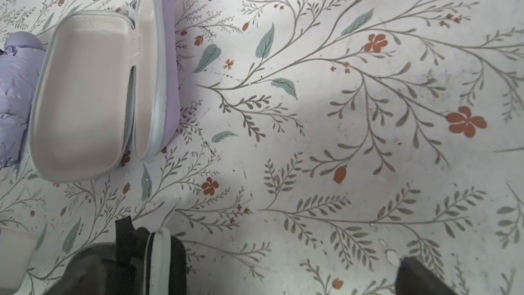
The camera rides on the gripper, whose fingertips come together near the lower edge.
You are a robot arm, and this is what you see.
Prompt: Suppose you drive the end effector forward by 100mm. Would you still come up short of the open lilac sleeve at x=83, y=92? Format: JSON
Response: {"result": true}

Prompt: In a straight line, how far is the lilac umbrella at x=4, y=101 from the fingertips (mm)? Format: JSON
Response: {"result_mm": 400}

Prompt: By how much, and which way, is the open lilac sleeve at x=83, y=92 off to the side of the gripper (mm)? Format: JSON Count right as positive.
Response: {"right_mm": -178}

